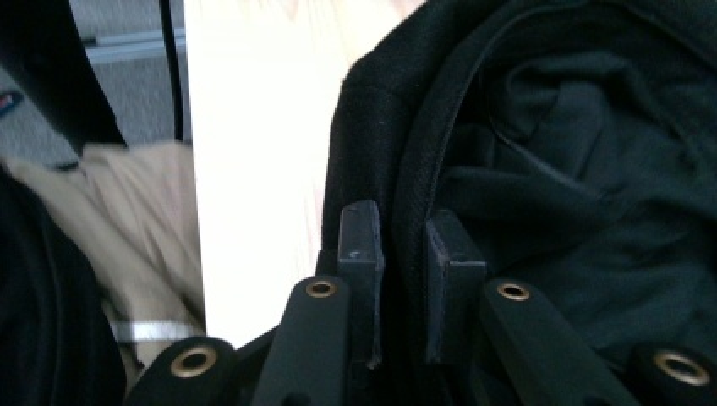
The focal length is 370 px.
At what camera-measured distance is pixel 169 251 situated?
27.5 centimetres

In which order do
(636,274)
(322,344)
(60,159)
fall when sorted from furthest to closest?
(60,159), (636,274), (322,344)

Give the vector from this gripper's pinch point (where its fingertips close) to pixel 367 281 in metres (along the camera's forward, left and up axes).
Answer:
(-0.039, 0.007, -0.009)

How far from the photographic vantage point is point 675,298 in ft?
0.543

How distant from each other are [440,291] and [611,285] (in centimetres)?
13.7

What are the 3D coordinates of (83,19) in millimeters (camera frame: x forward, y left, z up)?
(1064, 799, 534)

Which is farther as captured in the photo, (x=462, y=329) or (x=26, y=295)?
(x=26, y=295)

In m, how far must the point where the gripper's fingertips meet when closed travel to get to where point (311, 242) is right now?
0.076

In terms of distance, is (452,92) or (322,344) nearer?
(322,344)

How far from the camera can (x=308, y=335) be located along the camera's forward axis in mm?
56

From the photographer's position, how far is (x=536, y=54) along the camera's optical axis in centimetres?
15.9

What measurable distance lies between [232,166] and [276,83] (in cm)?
6.0

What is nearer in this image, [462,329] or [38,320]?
[462,329]

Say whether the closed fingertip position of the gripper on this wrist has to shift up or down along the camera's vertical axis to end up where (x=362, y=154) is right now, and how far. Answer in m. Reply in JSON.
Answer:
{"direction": "up", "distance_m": 0.019}

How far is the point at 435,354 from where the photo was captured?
0.076 meters

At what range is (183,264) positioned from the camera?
27.4cm

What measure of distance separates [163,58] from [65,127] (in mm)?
757

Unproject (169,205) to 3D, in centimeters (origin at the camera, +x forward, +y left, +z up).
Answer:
(28.4, 14.6, -0.2)

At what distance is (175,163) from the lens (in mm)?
297

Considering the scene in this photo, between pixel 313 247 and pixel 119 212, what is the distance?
188mm

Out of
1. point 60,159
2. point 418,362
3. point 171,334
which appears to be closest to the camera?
point 418,362

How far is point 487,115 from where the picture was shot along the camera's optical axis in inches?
6.53

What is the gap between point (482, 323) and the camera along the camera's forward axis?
0.065 meters

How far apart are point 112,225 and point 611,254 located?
1.023 feet

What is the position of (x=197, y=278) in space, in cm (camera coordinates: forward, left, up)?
(27.4, 12.0, -5.7)

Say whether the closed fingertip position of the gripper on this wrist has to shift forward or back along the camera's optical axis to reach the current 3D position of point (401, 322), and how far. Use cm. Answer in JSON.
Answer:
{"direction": "back", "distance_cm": 2.4}

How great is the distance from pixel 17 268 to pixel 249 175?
144mm
